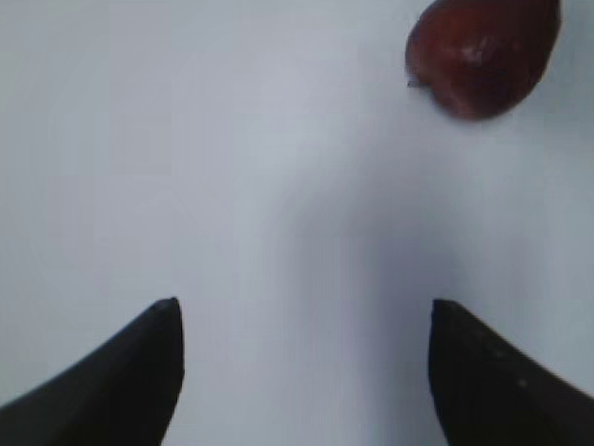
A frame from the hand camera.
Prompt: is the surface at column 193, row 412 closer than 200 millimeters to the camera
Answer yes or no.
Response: No.

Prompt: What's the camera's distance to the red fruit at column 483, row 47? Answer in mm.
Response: Its depth is about 221 millimeters.

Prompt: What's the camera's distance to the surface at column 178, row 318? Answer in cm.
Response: Its depth is about 11.6 centimeters.

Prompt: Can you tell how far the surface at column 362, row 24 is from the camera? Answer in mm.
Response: Looks like 292 millimeters.

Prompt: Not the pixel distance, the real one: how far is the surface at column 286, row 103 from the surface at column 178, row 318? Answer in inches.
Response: Just about 8.5 inches.

